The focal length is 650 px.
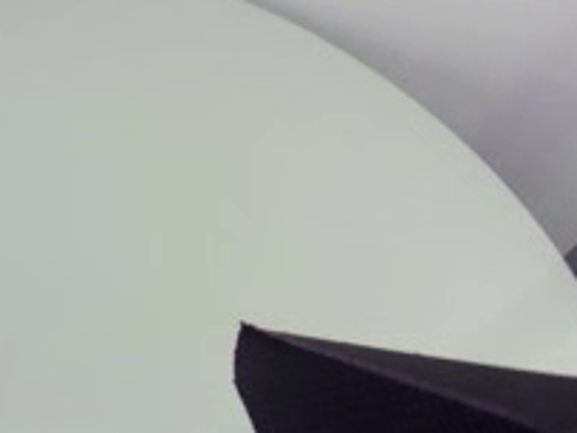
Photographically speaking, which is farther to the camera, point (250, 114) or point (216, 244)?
point (250, 114)

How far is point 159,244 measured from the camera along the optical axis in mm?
386

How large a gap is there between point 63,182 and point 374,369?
336mm

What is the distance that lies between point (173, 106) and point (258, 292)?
166mm

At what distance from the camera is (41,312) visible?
314mm

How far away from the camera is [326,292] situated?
0.438 m

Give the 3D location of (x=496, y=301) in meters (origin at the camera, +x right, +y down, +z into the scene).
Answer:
(0.187, 0.073, 0.543)

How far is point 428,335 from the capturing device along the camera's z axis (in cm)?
46.8

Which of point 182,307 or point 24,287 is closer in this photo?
point 24,287

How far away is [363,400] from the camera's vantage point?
0.077m

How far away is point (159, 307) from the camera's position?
358mm

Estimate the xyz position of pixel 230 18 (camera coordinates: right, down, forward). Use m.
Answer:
(-0.051, -0.194, 0.617)

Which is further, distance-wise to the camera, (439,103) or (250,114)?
(439,103)

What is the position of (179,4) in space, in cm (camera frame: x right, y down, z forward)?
(-9.7, -20.2, 58.8)

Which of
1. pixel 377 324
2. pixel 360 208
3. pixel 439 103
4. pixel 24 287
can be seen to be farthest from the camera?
pixel 439 103

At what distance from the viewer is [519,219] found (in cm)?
66.2

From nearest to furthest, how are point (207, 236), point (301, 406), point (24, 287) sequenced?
point (301, 406) → point (24, 287) → point (207, 236)

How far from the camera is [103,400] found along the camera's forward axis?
30.3 cm

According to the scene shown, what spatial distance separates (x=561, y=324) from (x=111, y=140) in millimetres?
453

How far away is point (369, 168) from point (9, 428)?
15.04 inches

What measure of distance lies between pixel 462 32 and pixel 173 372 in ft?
1.826

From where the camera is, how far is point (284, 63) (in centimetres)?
60.7

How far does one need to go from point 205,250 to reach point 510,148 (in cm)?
59.8
